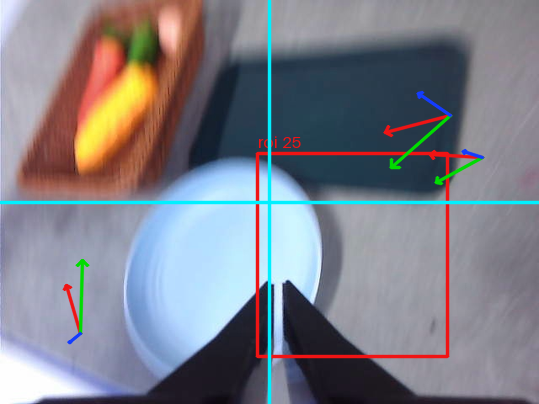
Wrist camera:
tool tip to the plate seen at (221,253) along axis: 8.7 inches
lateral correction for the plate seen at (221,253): left
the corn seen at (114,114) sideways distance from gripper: 7.5 inches left
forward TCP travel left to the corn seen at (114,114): 13.9 inches
